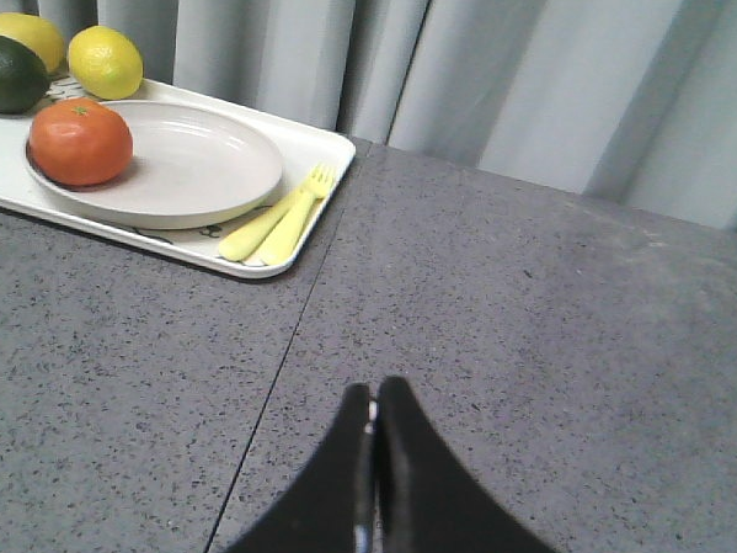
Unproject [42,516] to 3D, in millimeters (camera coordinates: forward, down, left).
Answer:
(271, 105, 143)

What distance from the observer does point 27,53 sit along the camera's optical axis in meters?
0.52

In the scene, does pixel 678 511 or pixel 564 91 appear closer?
pixel 678 511

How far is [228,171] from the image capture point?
1.771ft

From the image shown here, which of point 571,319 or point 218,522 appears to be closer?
point 218,522

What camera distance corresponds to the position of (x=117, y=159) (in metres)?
0.46

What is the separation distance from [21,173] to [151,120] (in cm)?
12.9

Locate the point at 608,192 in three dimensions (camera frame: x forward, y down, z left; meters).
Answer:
(0.684, -0.095, -0.271)

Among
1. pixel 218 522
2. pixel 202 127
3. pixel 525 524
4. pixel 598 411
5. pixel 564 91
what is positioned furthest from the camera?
pixel 564 91

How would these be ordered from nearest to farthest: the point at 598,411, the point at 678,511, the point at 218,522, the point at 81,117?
the point at 218,522
the point at 678,511
the point at 598,411
the point at 81,117

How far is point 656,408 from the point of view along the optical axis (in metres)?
0.41

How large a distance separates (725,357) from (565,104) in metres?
0.30

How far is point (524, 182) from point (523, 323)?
0.820 ft

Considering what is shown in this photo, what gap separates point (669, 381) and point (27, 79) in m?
0.57

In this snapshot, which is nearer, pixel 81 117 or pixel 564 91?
pixel 81 117

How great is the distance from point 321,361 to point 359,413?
28.3 cm

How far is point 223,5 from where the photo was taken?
627 millimetres

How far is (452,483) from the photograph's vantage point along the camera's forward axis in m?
0.08

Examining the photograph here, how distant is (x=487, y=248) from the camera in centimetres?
53.0

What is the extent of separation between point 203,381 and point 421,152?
16.18 inches

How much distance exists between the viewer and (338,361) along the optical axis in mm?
382

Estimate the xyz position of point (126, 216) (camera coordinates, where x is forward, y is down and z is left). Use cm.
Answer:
(41.3, -4.1, 16.4)

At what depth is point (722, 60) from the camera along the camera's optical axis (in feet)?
1.95
